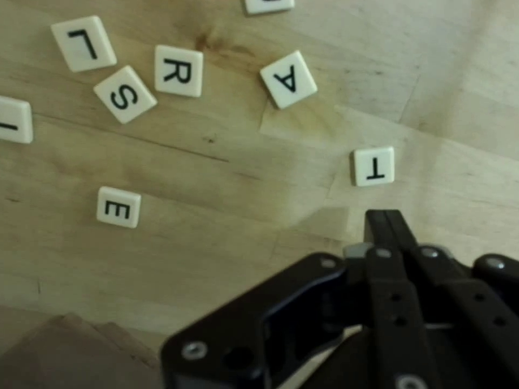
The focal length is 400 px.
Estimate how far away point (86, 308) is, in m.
0.226
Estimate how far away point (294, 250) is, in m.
0.215
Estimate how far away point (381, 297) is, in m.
0.097
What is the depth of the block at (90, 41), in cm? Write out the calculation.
True size ≈ 2.0 cm
Edges: (62, 53), (107, 35)
Size in pixels = √((107 - 62)² + (53 - 35)²) = 48 px
Depth = focal length × true size / size in pixels = 400 × 2.0 / 48 = 16.7 cm
